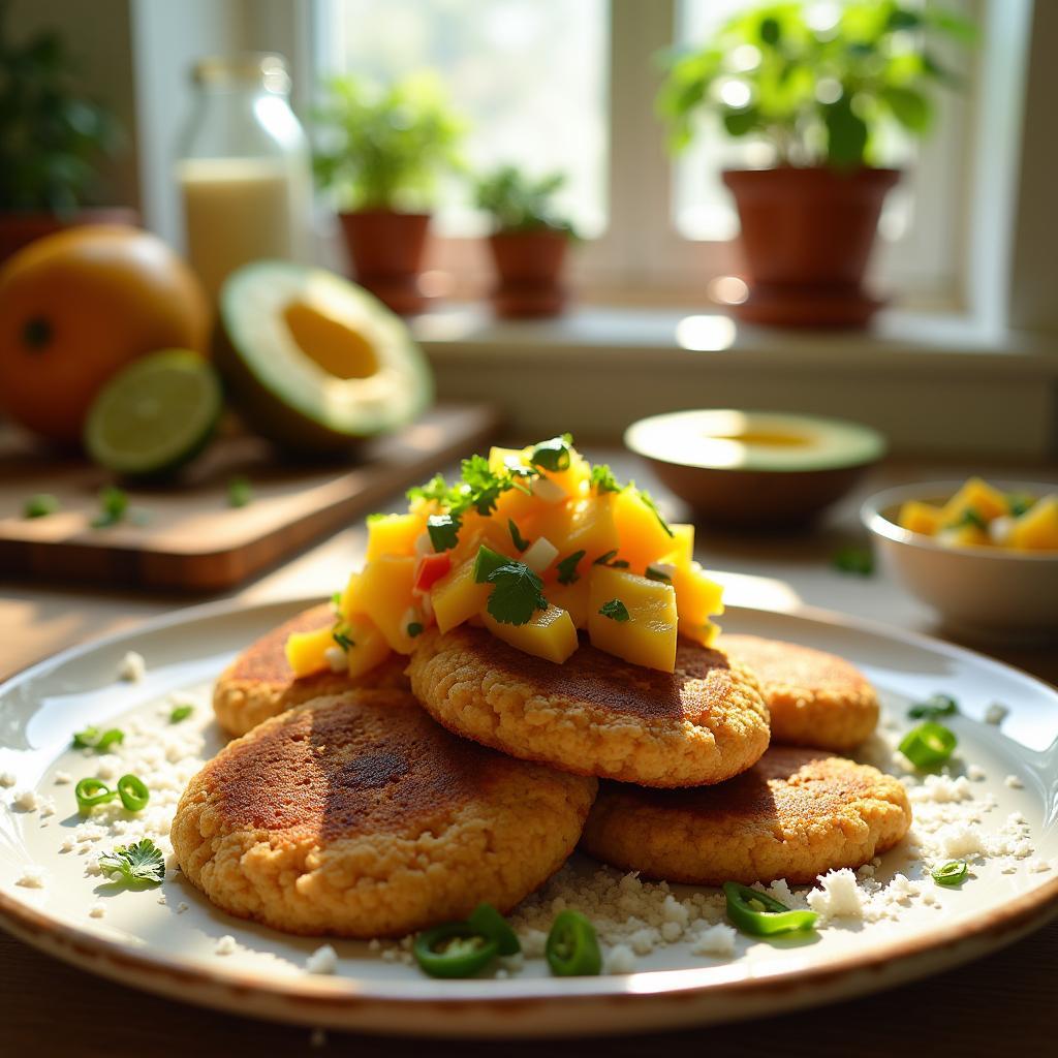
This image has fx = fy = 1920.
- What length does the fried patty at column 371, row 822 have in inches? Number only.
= 3.5
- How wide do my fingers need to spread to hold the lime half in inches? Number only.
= 2.1
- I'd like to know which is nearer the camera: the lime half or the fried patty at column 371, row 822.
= fried patty
